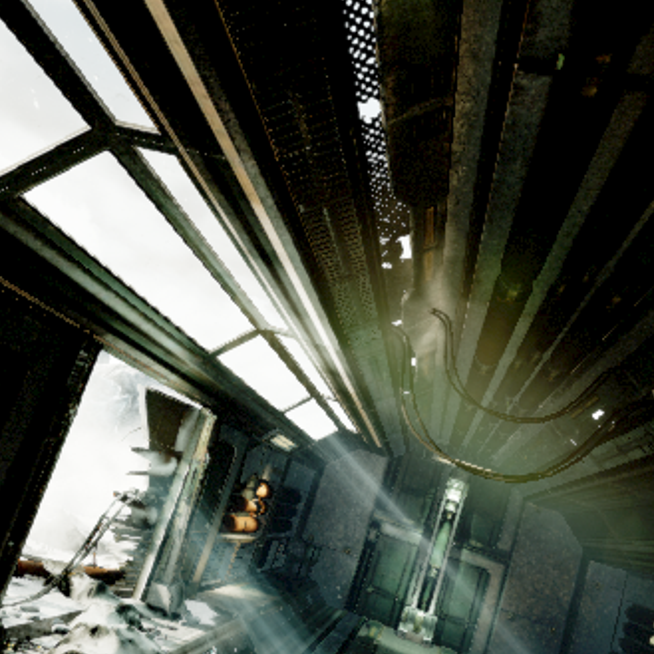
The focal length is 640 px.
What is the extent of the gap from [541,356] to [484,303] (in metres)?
1.39

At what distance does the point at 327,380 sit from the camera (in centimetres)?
883

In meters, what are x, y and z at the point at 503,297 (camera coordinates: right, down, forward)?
(1.50, -0.24, 5.39)

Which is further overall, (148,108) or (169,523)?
(169,523)

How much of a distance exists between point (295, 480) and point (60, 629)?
8858 mm

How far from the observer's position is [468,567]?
15.8 m

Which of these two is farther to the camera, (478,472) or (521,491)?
(521,491)

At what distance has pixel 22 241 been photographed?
4058 millimetres

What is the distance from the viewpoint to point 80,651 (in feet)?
17.4

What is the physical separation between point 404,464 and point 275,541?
4.09 meters

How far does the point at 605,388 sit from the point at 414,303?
2.59 meters

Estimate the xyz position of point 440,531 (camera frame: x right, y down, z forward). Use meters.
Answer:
(2.85, 5.17, 15.72)

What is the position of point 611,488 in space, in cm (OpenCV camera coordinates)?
(438, 249, 965)

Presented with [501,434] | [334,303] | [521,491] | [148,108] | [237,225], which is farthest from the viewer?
[521,491]

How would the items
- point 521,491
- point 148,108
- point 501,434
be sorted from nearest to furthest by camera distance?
1. point 148,108
2. point 501,434
3. point 521,491

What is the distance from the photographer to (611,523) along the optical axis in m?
12.2

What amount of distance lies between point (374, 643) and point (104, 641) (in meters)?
8.77

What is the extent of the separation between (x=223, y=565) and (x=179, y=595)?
3062 mm

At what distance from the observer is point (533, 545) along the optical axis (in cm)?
1570

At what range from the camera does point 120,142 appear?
3714 millimetres

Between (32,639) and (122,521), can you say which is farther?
(122,521)

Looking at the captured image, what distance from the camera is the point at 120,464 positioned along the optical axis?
2120cm

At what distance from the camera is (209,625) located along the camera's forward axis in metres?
8.38
